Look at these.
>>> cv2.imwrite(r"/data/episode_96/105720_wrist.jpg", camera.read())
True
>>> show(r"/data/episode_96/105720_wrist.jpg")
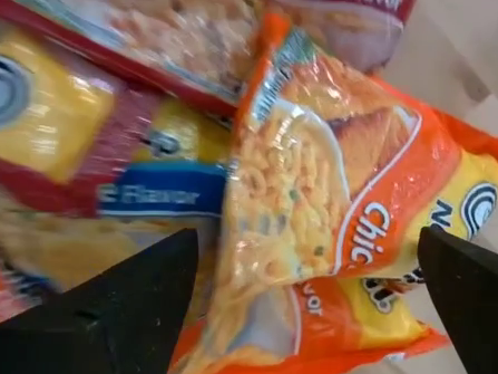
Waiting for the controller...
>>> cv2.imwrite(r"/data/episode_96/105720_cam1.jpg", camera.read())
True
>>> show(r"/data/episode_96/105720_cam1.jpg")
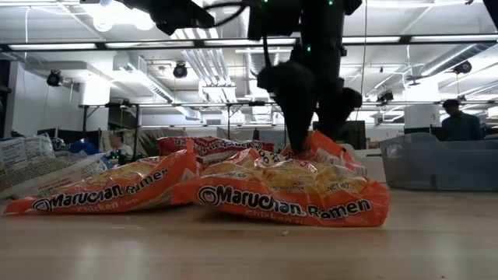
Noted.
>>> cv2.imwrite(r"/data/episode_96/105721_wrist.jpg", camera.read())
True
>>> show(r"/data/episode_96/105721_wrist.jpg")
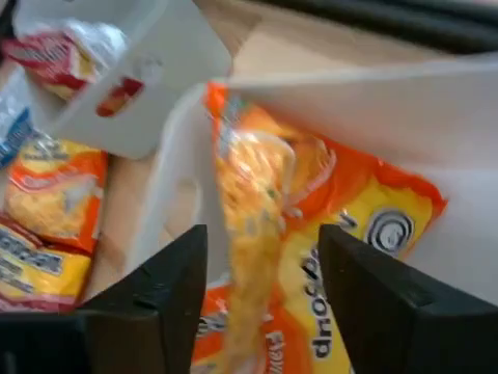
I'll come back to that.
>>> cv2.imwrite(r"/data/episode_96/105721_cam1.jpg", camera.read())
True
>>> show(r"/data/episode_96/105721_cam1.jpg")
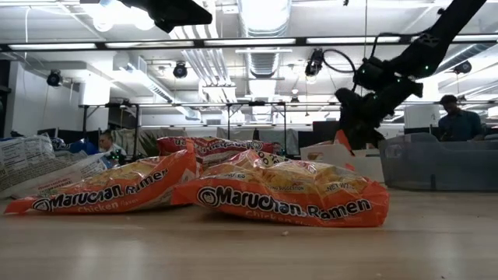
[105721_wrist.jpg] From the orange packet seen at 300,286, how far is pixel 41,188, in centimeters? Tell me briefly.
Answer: I'd say 25.9 centimeters.
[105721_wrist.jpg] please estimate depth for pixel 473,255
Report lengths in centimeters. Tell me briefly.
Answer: Around 14.9 centimeters.
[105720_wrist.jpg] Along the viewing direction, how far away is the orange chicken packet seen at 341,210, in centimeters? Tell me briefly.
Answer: Its depth is about 10.4 centimeters.
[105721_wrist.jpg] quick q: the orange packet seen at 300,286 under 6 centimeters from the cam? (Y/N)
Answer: N
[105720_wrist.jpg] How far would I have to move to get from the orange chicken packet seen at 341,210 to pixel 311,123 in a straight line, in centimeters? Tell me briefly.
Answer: Straight line: 2.7 centimeters.
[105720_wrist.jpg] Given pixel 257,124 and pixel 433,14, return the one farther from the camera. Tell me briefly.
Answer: I think pixel 433,14.
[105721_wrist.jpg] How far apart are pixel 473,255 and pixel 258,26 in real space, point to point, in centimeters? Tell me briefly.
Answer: Approximately 22.0 centimeters.
